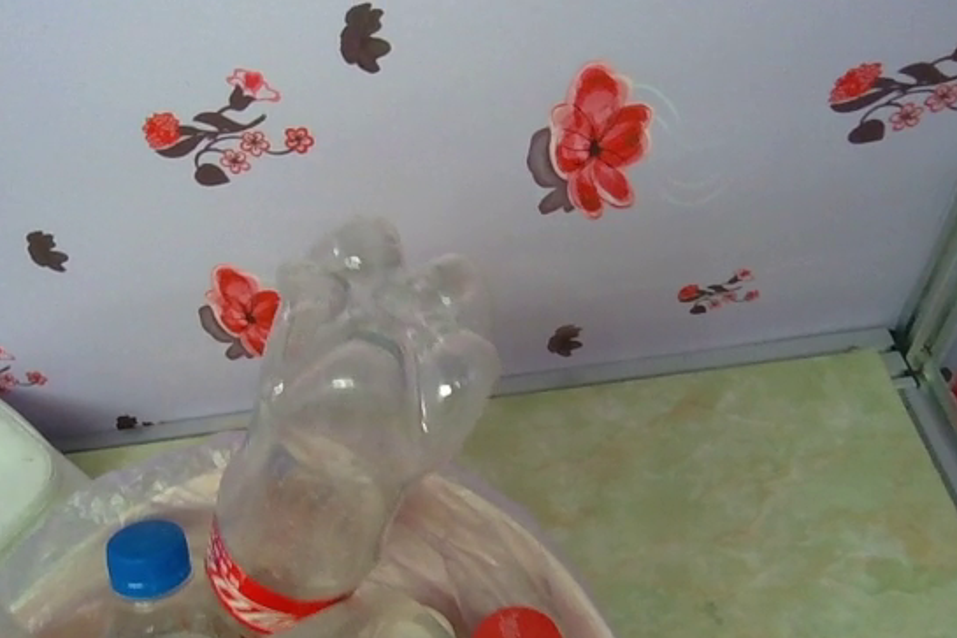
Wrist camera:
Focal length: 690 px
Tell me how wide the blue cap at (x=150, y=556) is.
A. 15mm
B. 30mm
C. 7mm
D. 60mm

B

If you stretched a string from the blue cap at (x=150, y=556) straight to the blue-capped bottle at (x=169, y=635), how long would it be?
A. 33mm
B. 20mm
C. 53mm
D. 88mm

A

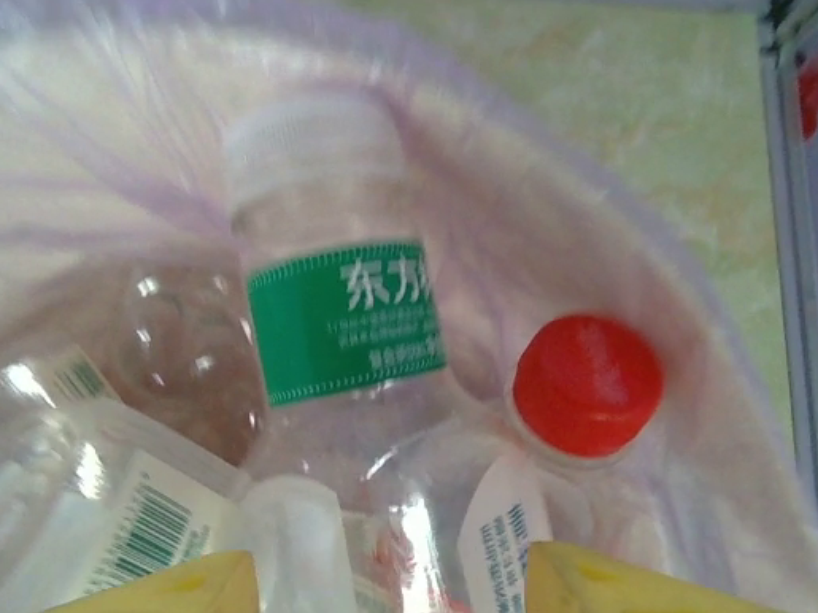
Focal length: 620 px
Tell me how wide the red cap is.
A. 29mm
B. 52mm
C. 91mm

A

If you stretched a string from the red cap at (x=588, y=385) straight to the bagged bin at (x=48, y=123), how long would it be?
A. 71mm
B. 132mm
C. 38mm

B

